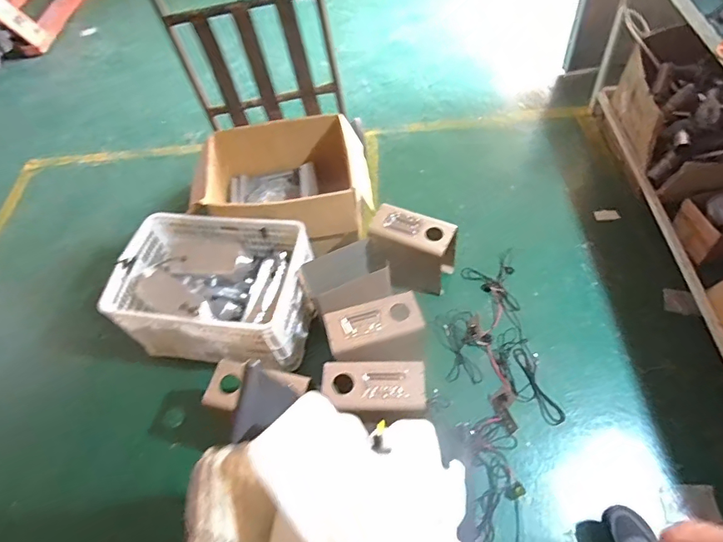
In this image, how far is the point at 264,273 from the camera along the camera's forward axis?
5.219ft

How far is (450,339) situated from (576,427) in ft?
1.51

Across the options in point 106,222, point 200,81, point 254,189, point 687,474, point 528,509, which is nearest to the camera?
point 528,509

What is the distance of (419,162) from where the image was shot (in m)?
2.09

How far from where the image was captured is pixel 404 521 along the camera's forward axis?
2.363ft

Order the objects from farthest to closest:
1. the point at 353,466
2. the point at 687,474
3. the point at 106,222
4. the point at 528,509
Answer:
the point at 106,222 → the point at 687,474 → the point at 528,509 → the point at 353,466

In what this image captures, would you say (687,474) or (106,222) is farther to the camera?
(106,222)

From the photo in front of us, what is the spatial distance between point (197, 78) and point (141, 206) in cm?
88.7

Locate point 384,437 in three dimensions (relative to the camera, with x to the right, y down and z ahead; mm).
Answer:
(38, 269, 746)

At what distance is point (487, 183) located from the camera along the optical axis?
6.549 ft

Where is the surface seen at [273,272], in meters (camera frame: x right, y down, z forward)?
(-0.301, 0.004, 1.577)

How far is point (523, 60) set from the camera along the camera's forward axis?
96.17 inches

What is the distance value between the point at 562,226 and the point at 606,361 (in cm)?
59.7

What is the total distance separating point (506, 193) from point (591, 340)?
0.71 meters

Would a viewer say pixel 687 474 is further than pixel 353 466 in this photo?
Yes

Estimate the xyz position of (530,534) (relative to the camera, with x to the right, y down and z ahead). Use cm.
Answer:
(44.9, 70.3, 123.0)

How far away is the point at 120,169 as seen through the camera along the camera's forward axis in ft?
7.41

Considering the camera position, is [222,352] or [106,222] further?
[106,222]

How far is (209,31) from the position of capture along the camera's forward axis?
5.137ft

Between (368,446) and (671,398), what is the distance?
51.41 inches

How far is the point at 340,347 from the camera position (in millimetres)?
1341

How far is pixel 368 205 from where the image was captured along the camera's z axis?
1.68 metres

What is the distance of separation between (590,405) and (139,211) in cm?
212.7
